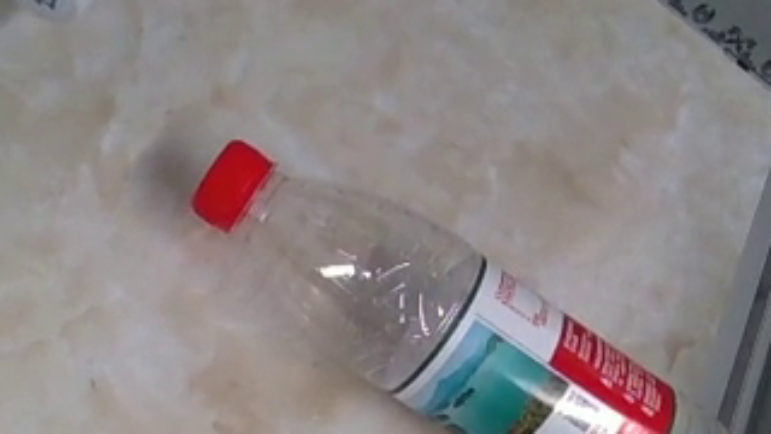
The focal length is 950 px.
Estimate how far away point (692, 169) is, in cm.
50.0
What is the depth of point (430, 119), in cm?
44.3
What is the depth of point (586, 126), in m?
0.482
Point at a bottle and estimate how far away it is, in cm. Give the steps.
Position in the image: (386, 292)
Edges: (417, 411), (506, 274)
Size in pixels = sqrt((506 - 417)^2 + (411 - 274)^2) = 163 px
Real size ≈ 5.9 cm
Distance = focal length * real size / size in pixels = 950 * 5.9 / 163 = 34.4 cm
